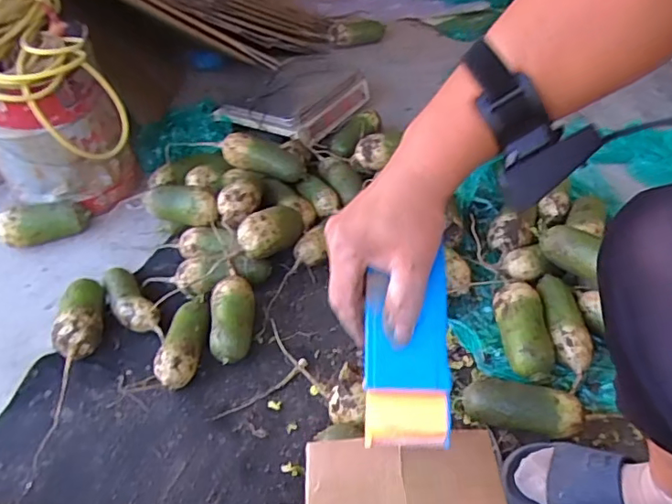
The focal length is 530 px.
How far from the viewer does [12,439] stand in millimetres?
760

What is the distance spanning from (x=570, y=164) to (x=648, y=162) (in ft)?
3.084

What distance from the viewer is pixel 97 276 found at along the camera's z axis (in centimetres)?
102.3

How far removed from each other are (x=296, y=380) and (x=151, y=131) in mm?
693

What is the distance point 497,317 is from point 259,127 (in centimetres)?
71.8

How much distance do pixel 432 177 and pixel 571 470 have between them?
463 millimetres

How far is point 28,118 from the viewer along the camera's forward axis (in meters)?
0.944

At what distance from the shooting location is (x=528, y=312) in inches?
31.11

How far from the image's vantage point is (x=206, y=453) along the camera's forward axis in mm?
733

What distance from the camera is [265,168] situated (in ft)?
3.588

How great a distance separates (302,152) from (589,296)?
636 millimetres

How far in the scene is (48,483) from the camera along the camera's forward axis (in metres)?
0.713

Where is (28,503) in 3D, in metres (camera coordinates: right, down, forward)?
(-0.401, 0.329, 0.694)

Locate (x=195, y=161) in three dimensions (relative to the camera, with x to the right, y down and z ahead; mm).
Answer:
(-307, -197, 1175)

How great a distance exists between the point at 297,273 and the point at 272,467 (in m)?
0.366

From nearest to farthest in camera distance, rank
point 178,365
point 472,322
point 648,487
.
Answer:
point 648,487 < point 178,365 < point 472,322

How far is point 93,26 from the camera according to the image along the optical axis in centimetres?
129.3

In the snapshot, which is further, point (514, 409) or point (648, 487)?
point (514, 409)

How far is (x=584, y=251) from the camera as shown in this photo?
832mm

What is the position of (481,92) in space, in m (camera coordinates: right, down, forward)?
(0.093, -0.102, 0.345)

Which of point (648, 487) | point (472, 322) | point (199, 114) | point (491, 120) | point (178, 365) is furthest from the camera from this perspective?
point (199, 114)

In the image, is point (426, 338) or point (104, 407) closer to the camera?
point (426, 338)

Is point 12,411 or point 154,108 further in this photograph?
point 154,108
